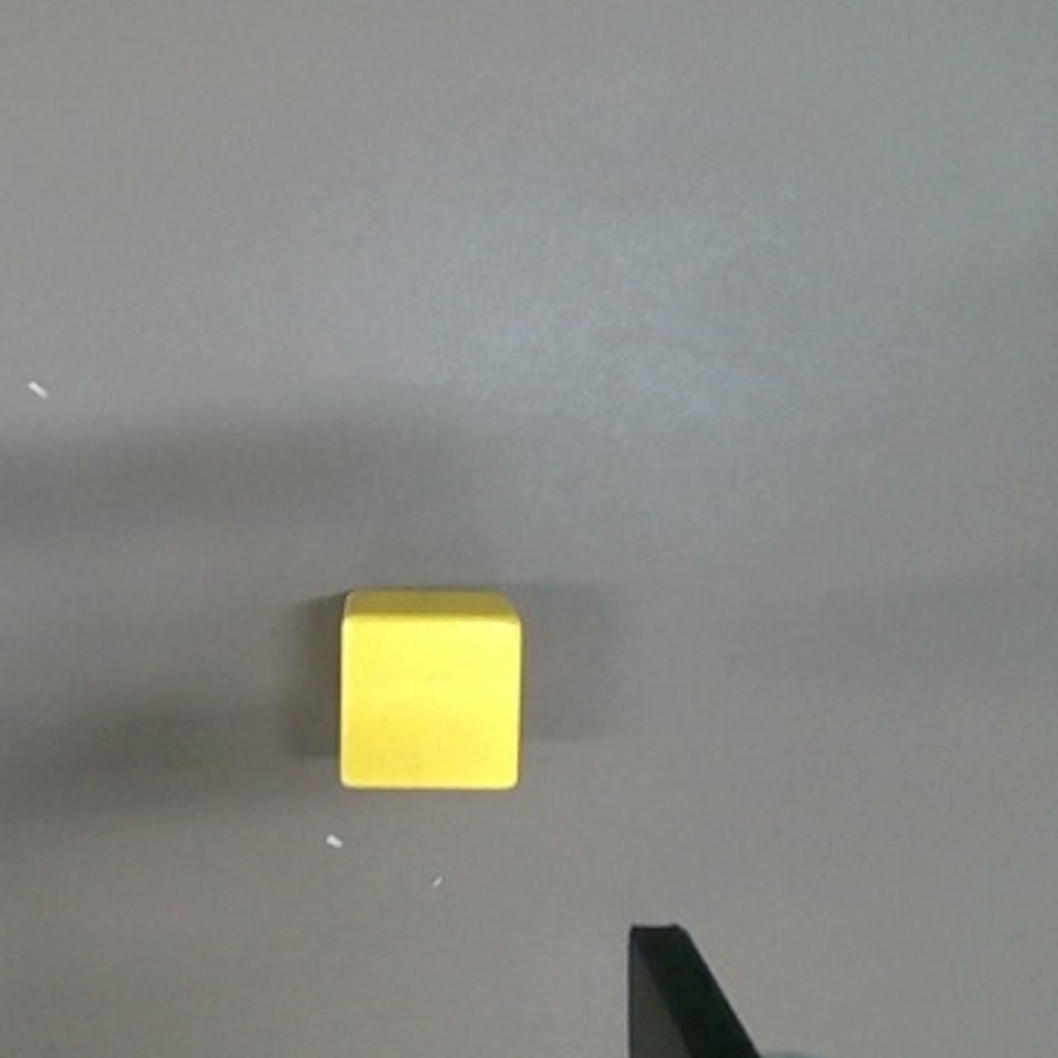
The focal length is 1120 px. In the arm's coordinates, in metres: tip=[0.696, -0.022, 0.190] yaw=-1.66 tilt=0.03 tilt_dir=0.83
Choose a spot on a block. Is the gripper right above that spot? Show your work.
Block: pixel (426, 689)
Going straight down, the gripper lands at: (343, 705)
Error right in the picture ~ 0.023 m
Error up in the picture ~ 0.004 m
Picture right, in the arm's axes = (cos(yaw), sin(yaw)) = (cos(-1.66), sin(-1.66)) = (-0.089, -0.996)
Picture up, in the arm's axes = (-sin(yaw), cos(yaw)) = (0.996, -0.089)
Move = error right * picture right + error up * picture up = 0.023 * (-0.089, -0.996) + 0.004 * (0.996, -0.089) = (0.002, -0.023) m
Target = tip + move = (0.696, -0.022) + (0.002, -0.023) = (0.698, -0.045) m
Distance to move = sqrt(0.002**2 + (-0.023)**2) = 0.023 m
Lined up (within 0.02 m)? 0.023 >= 0.02, so no
